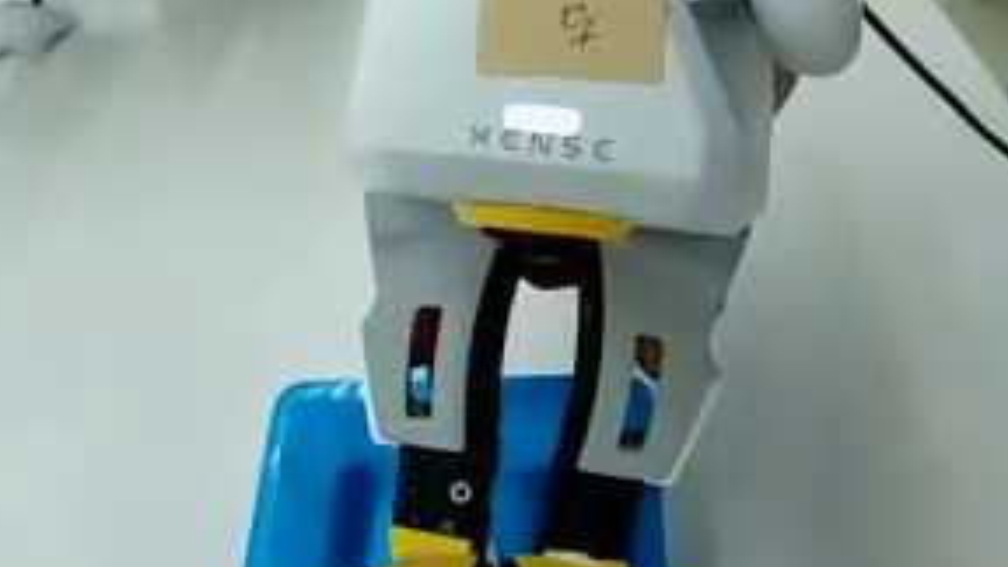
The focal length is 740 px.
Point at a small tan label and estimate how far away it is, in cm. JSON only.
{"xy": [551, 26], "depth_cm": 9.8}
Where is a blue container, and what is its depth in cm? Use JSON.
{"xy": [323, 481], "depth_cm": 24.3}
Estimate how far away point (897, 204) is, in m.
0.332
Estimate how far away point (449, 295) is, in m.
0.167
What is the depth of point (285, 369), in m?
0.304
